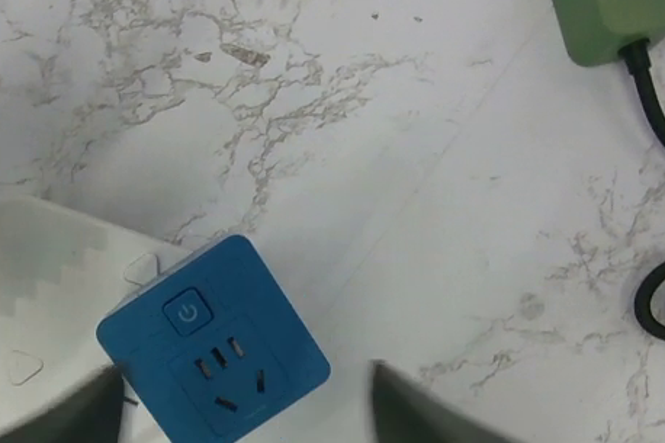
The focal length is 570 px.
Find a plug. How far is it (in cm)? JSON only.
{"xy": [209, 344], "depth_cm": 19.0}
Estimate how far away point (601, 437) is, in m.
0.277
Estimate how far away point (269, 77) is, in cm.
29.4
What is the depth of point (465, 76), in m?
0.294
